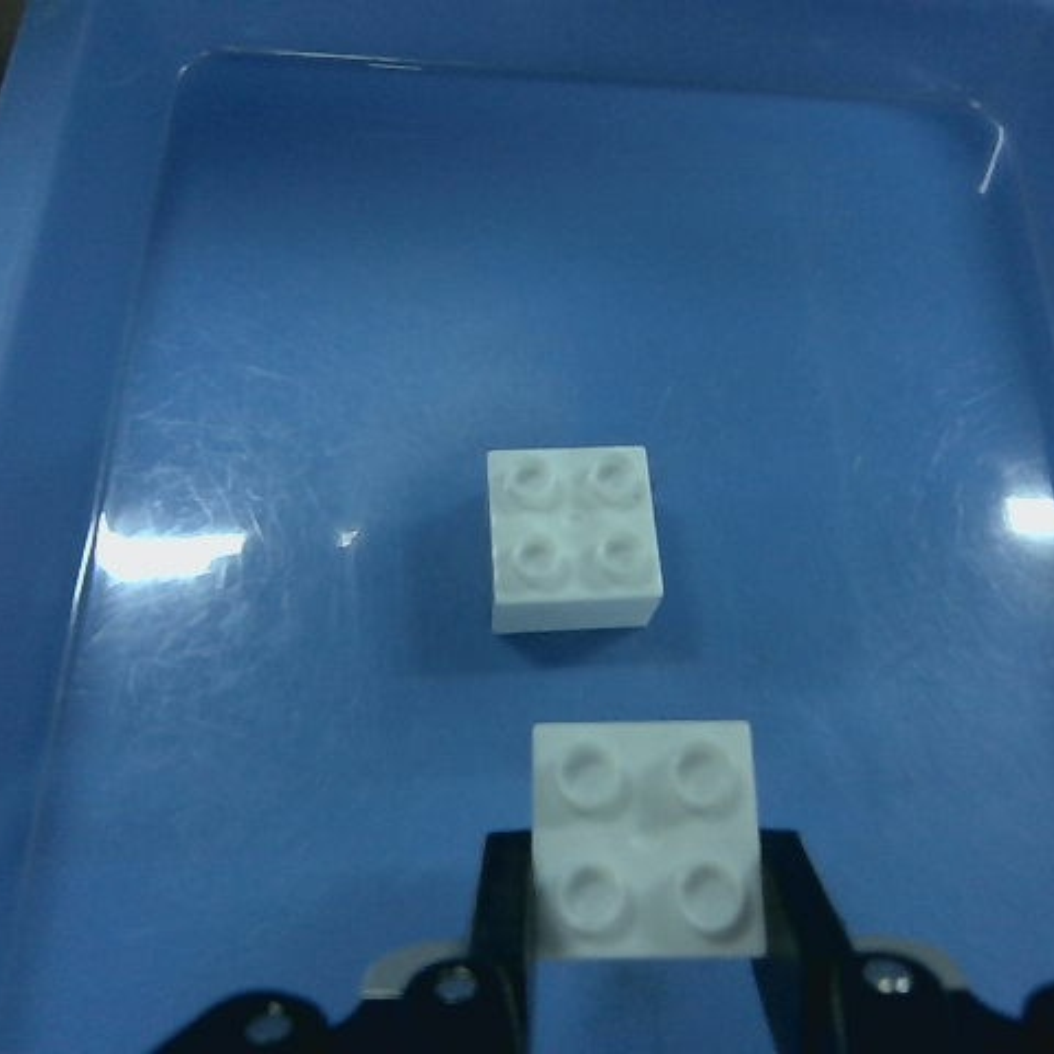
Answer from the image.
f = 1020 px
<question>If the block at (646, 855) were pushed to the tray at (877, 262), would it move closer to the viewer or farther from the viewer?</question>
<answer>farther</answer>
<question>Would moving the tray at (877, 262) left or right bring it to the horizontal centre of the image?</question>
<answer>left</answer>
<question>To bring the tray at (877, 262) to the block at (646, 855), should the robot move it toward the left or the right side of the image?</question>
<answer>left</answer>
